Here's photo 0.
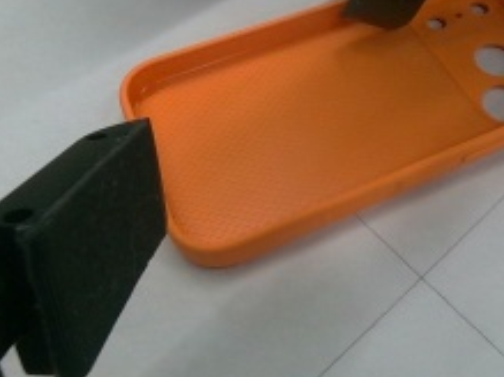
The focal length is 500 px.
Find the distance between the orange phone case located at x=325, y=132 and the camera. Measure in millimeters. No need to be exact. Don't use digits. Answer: One hundred sixty millimetres
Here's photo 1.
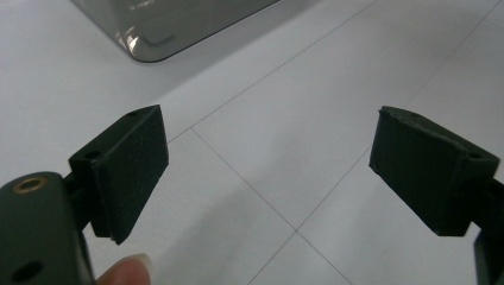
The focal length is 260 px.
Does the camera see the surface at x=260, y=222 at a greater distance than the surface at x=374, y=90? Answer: Nope
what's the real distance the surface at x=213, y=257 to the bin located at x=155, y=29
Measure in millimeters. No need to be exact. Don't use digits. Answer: One hundred ninety-one millimetres
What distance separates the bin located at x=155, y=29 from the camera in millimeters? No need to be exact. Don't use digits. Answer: Two hundred twenty-one millimetres
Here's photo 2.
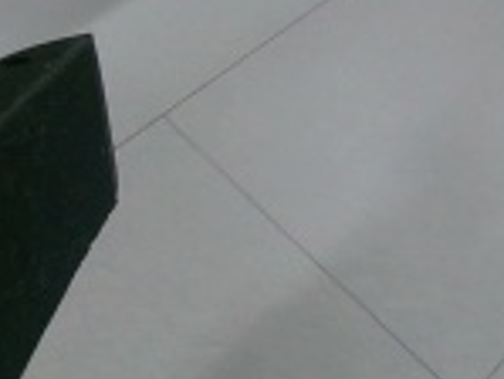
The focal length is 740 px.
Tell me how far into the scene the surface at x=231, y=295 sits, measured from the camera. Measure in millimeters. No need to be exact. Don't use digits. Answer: One hundred fifty-three millimetres
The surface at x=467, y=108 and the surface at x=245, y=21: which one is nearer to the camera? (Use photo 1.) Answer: The surface at x=467, y=108
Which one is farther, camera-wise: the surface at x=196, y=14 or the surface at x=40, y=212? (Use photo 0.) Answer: The surface at x=196, y=14
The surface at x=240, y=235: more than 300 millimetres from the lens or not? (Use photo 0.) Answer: Nope
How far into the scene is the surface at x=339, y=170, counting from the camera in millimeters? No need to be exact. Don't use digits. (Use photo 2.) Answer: One hundred sixty-seven millimetres
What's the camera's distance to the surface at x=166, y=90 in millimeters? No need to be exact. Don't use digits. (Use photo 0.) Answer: One hundred seventy-three millimetres
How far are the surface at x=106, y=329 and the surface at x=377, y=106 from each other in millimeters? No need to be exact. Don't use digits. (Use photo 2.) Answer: Seventy-nine millimetres
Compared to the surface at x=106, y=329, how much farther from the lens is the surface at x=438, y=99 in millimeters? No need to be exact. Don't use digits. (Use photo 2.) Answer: Twenty-four millimetres
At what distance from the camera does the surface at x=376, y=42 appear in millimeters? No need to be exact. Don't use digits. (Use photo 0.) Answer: One hundred seventy-nine millimetres
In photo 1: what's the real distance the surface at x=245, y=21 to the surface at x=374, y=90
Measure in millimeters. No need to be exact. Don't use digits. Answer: One hundred thirty millimetres
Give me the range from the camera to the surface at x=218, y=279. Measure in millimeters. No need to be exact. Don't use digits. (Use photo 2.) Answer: One hundred fifty-five millimetres
